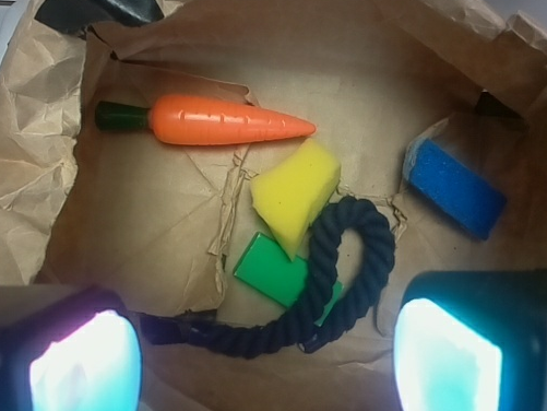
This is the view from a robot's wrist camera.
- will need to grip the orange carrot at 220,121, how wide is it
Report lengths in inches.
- 1.1 in
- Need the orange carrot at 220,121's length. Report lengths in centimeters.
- 13.1 cm
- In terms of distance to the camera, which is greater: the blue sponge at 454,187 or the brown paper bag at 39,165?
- The blue sponge
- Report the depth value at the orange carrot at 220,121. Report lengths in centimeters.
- 20.9 cm
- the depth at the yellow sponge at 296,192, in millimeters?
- 199 mm
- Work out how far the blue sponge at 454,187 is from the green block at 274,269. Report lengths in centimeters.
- 11.4 cm
